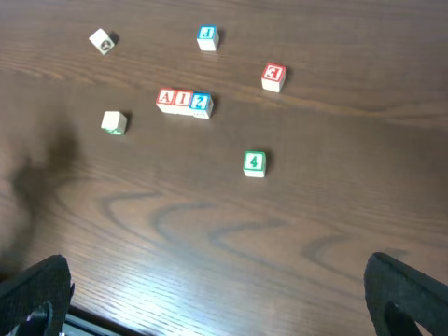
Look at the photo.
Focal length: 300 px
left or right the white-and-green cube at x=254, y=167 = right
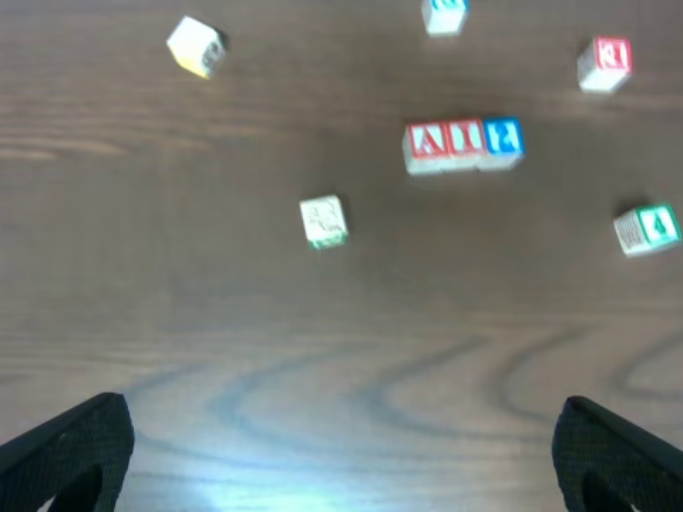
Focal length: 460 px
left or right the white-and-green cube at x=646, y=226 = right
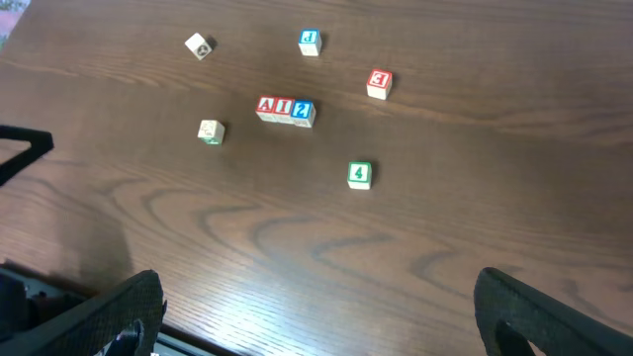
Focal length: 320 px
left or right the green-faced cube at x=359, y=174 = right
